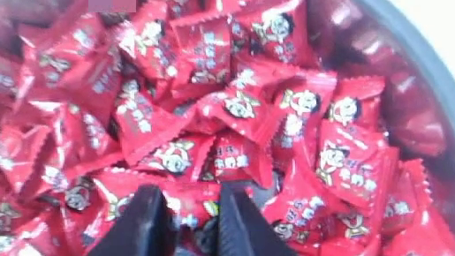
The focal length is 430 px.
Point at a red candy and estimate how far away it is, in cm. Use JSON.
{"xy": [356, 102], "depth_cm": 17.5}
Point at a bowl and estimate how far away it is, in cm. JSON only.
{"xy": [358, 32], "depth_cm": 17.5}
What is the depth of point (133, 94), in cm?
18.7
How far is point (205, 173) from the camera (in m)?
0.180
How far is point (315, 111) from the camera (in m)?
0.178
